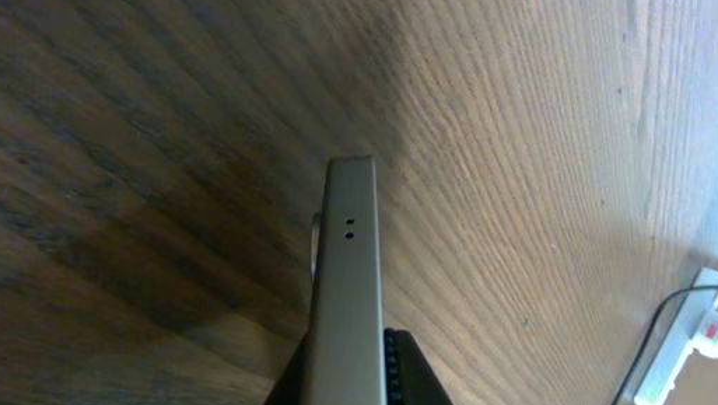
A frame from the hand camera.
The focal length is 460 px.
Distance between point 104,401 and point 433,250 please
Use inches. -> around 3.7 inches
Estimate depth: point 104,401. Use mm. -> around 86 millimeters
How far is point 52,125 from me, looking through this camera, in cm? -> around 6.5 centimeters
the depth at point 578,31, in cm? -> around 15.8 centimeters
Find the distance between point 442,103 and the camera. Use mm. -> around 122 millimeters
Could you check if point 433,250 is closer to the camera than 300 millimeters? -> yep
